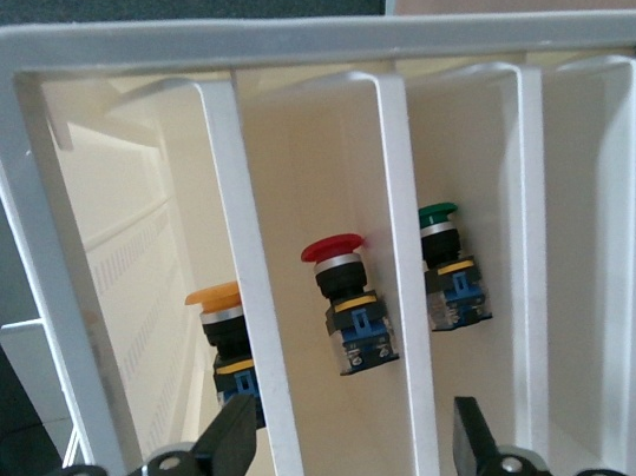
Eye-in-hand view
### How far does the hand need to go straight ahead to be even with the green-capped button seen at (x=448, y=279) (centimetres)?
11.7 cm

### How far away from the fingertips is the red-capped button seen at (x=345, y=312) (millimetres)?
95 mm

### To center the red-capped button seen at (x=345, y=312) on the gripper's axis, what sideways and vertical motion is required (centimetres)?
left 1.0 cm, up 2.4 cm

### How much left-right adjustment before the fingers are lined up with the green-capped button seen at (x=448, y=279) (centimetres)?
right 5.1 cm

